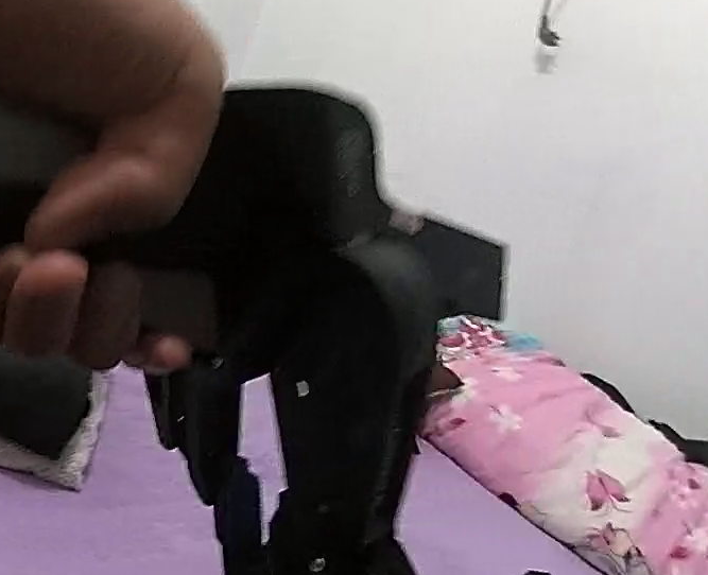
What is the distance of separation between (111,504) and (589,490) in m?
0.688

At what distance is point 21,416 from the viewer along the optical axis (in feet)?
1.502

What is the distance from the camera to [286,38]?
6.361 feet

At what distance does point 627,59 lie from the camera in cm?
135.6

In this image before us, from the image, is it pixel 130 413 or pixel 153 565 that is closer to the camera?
pixel 153 565

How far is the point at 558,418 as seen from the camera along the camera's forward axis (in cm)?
102.0

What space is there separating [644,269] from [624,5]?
0.625 m

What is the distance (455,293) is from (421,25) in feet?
5.304

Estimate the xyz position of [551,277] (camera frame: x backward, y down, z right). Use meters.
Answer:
(-1.419, -0.039, 0.439)

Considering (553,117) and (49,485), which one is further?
(553,117)

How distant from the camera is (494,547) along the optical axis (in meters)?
0.755

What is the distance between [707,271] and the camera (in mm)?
1229

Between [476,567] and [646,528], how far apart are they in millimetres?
329

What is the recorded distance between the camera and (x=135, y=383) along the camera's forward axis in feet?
2.550

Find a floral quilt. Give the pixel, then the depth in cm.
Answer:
(668, 524), 84.7 cm

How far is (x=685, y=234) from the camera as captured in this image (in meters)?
1.261

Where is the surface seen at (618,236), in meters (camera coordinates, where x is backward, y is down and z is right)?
(-1.347, -0.137, 0.575)

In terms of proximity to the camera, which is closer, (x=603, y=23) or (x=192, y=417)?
(x=192, y=417)
